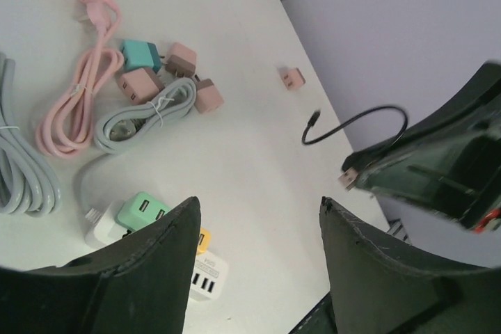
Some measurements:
<question>From the wrist camera's view, if the gripper slides right, is it moving toward or away from the green plug @ (143, 209)?</question>
<answer>Away from</answer>
<question>If the gripper ignored the item closer to the image's top edge, which of the white power strip @ (211, 268) or the green plug @ (143, 209) would it pick?</question>
<answer>The white power strip</answer>
<question>If the white power strip @ (211, 268) slid a bit leftward in the camera's view, would the room between it and the gripper become larger or smaller?</question>
<answer>Larger</answer>
<question>Relative to the gripper in the camera image, which side does the white power strip @ (211, 268) leave unoccupied, left or right?</question>
<answer>Right</answer>
<question>If the robot grabbed at the view's centre and missed the green plug @ (143, 209), which way should the next attempt move, right or left?</question>
<answer>Left</answer>
